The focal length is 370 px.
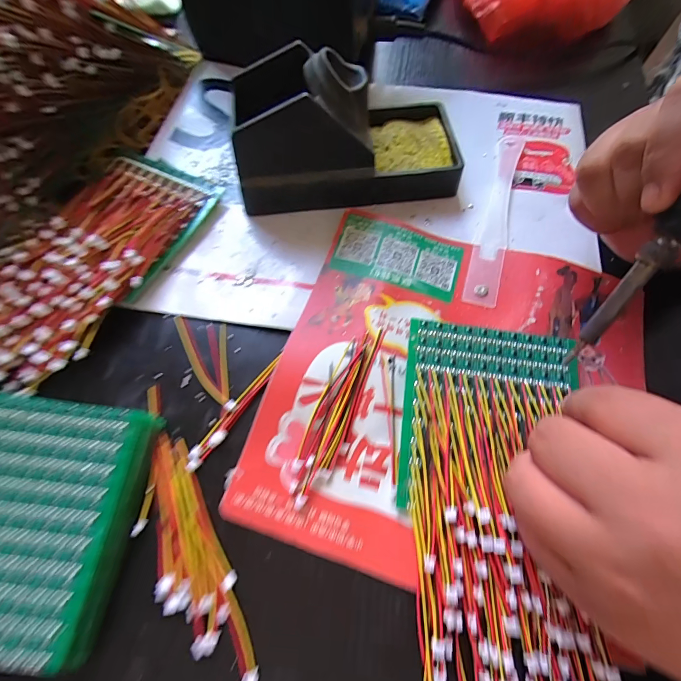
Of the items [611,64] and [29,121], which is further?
[611,64]

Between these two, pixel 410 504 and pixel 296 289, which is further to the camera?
pixel 296 289

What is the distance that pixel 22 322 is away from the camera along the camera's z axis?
21.0 cm

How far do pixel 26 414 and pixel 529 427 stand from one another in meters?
0.249

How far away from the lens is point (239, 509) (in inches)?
7.17

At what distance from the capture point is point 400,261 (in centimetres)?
23.7

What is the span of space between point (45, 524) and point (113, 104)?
11.22 inches

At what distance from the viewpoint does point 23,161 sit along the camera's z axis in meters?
0.246

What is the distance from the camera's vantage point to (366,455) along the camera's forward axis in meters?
0.192

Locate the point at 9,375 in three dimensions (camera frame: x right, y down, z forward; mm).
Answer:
(-177, 19, 202)

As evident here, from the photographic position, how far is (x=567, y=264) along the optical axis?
0.228m

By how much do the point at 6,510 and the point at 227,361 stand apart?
4.51 inches

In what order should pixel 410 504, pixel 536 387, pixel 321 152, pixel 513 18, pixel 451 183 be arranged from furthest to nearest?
pixel 513 18 → pixel 451 183 → pixel 321 152 → pixel 536 387 → pixel 410 504

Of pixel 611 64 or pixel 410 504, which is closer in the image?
pixel 410 504

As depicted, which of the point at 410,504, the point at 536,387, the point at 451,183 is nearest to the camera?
the point at 410,504

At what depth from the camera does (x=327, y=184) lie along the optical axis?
0.244 meters

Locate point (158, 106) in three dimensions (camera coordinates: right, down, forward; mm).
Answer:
(-143, -184, 292)

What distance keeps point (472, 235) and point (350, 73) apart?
127 millimetres

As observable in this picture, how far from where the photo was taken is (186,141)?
0.939 feet

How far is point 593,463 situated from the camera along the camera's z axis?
131 millimetres

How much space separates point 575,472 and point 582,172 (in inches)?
5.51

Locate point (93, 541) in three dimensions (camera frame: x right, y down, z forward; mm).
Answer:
(-108, 88, 166)
